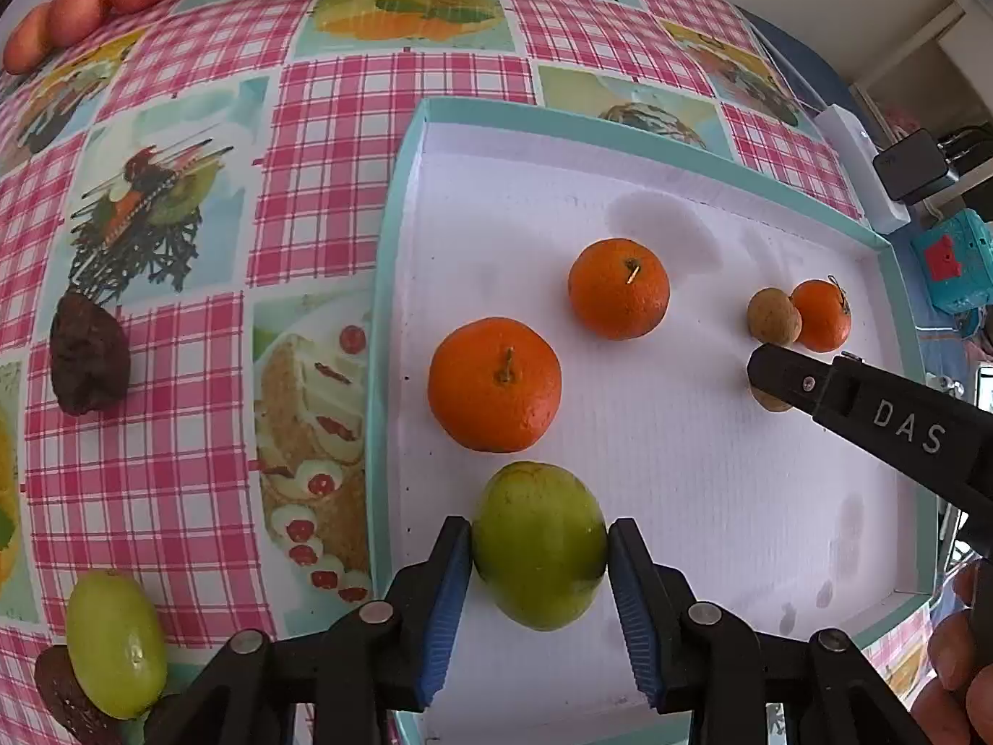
- So to get the white tray at column 781, row 524 to the green fruit at column 540, row 530, are we moving it closer to the camera or farther from the camera?
- Closer.
- Moving the white tray at column 781, row 524 horizontally to reach the green fruit at column 540, row 530: right or left?
- Left.
- Does the green fruit at column 540, row 530 span more than 2 centimetres in width? True or false?
- True.
